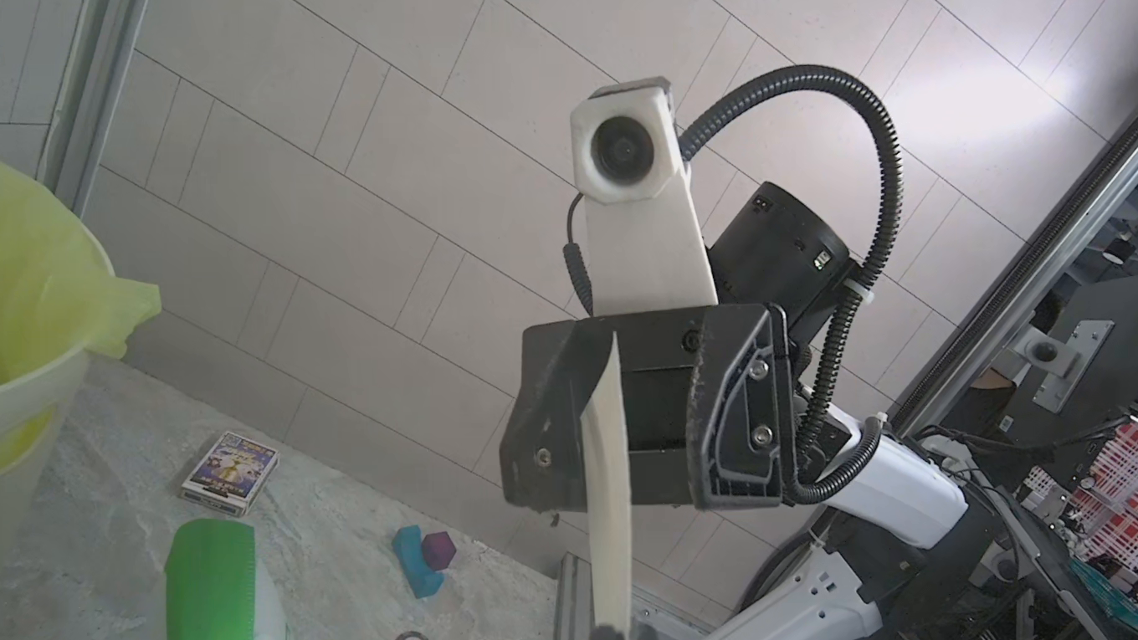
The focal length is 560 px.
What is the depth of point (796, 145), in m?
0.644
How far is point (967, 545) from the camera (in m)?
0.436
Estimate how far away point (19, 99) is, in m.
0.536
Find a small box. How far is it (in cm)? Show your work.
Pixel: (224, 483)
Opposite edges: (210, 506), (249, 439)
Size in pixels = sqrt((249 - 210)**2 + (506 - 439)**2) = 78 px
Actual size ~ 8.1 cm
Distance from the camera = focal length * actual size / size in pixels = 560 * 8.1 / 78 = 58.2 cm
